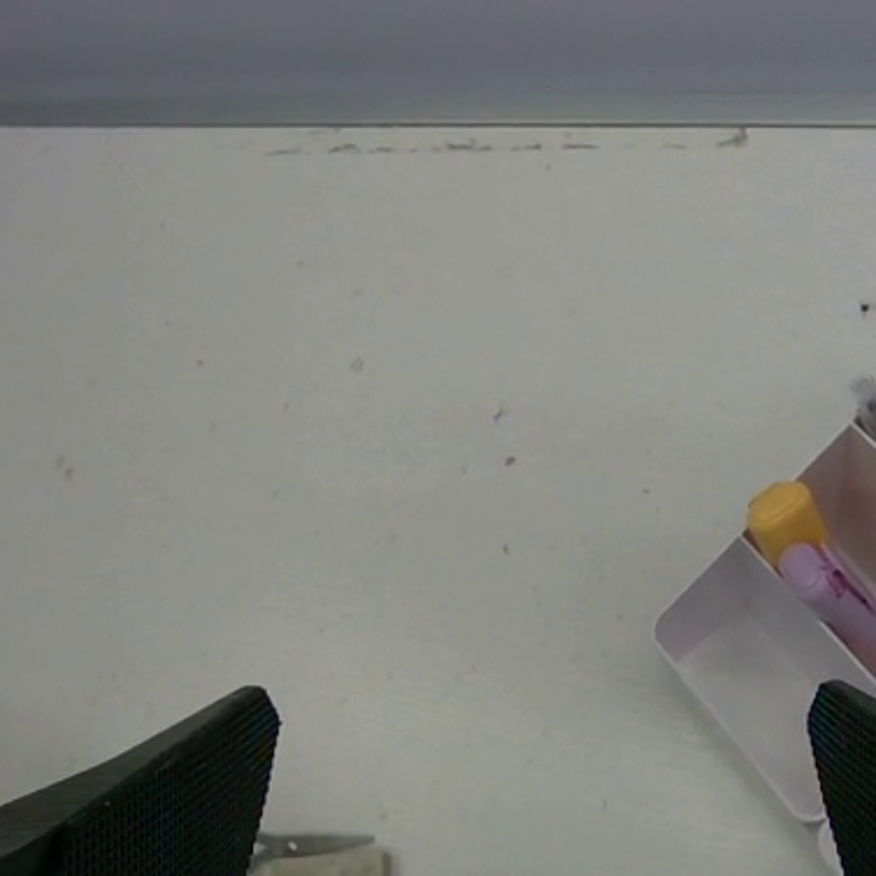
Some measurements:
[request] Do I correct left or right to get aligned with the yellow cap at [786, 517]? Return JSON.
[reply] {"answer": "right"}
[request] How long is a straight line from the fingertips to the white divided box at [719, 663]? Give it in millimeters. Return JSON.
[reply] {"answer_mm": 268}
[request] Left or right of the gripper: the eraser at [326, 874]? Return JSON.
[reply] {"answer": "left"}
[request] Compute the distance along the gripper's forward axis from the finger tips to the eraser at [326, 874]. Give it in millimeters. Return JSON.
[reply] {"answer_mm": 75}
